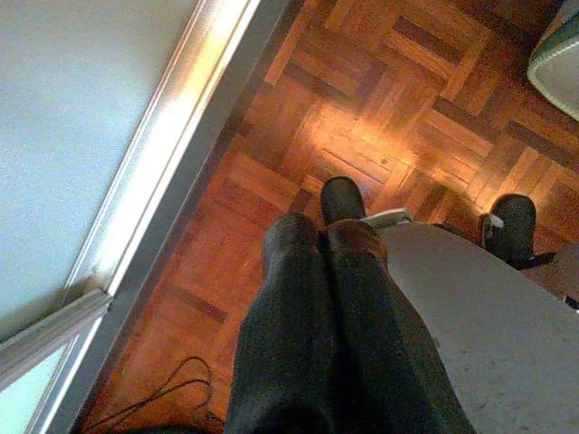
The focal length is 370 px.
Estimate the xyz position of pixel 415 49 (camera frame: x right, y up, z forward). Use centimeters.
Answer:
(20.4, 27.3, 60.2)

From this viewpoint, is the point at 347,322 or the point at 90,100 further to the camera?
the point at 90,100

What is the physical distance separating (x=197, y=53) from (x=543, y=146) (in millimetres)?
569

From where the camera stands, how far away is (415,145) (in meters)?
0.626

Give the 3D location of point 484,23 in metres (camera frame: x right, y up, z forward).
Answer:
(0.310, 0.308, 0.588)

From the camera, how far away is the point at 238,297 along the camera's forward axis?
68.1 cm

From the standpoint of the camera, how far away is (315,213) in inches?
25.62

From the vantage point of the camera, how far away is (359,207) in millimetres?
620

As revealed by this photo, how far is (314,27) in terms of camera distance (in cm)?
60.4

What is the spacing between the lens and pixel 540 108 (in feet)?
1.984

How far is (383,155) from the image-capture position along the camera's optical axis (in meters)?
0.632

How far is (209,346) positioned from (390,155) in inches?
19.04

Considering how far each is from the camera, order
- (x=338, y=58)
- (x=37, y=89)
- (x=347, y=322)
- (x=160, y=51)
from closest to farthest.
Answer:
(x=347, y=322) → (x=37, y=89) → (x=160, y=51) → (x=338, y=58)

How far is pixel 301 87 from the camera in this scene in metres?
0.621

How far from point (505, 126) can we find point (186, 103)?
1.681ft

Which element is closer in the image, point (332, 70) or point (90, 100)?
point (90, 100)

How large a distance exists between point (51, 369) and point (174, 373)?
8.30 inches

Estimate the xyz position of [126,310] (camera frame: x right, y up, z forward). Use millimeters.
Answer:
(-267, -153, 597)

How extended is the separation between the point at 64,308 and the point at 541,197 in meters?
0.776

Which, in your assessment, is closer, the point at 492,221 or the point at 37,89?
the point at 37,89

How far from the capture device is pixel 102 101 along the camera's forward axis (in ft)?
1.273

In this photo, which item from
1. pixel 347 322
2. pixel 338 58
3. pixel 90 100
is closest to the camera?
pixel 347 322

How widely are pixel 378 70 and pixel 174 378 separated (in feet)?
2.231
